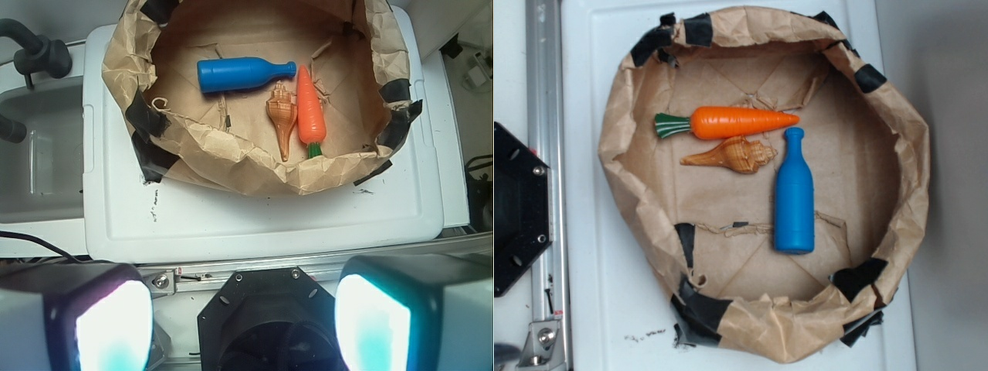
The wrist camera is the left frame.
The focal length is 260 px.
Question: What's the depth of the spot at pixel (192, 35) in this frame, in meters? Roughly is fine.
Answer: 0.32

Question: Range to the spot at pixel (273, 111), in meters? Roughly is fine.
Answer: 0.30

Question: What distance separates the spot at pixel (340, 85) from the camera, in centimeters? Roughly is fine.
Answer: 32

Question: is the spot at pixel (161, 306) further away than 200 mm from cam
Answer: yes

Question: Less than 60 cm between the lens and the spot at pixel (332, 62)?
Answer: yes

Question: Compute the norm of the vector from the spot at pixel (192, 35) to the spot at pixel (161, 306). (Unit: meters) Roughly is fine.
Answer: 0.35

